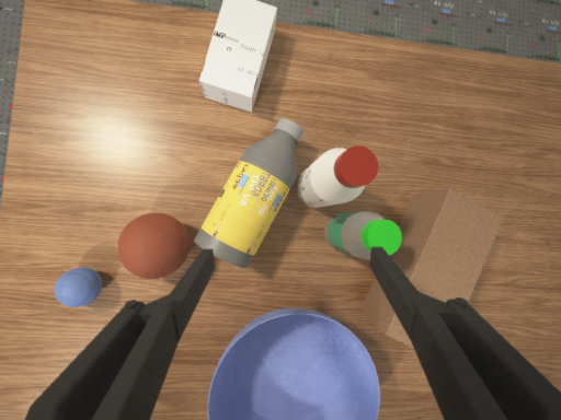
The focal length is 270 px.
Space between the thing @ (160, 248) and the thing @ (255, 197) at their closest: 0.5cm
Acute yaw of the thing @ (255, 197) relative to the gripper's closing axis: 61 deg
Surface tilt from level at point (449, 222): 0 deg
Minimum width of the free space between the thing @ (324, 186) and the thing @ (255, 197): 0.6cm
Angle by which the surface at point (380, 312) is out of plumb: 0 deg
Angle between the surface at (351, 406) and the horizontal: 70 deg
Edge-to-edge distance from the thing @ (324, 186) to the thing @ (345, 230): 1.6cm
